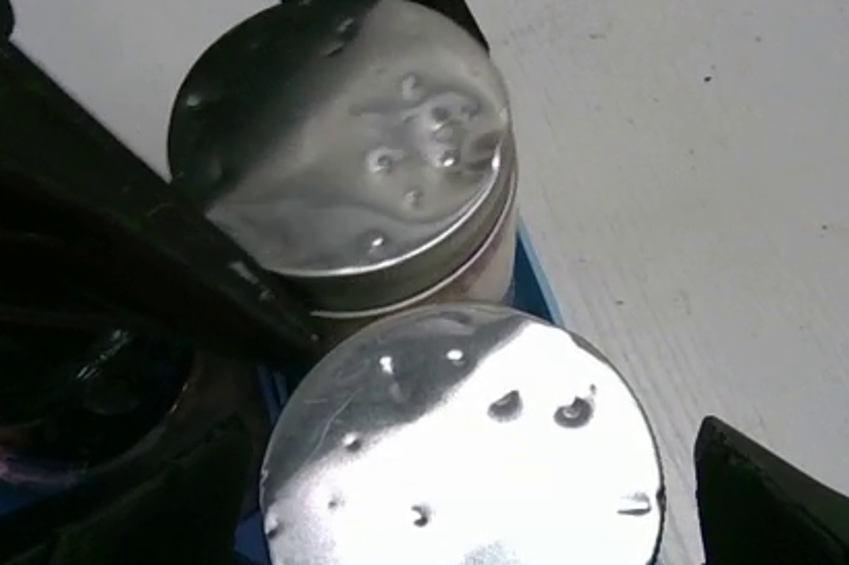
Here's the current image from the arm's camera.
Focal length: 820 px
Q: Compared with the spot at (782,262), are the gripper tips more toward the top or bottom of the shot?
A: Bottom.
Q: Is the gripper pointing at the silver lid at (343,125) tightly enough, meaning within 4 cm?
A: No.
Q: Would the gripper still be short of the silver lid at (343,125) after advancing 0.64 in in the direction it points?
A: Yes.
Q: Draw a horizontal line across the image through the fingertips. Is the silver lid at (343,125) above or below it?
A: Above.
